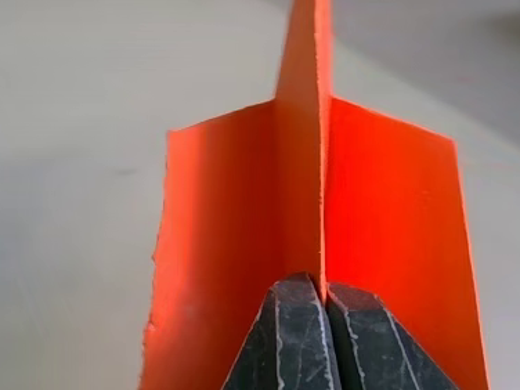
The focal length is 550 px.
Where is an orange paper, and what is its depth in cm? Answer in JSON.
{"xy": [374, 212], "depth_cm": 12.2}
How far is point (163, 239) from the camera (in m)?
0.12
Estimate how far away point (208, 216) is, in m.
0.12
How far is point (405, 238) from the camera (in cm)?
12.0
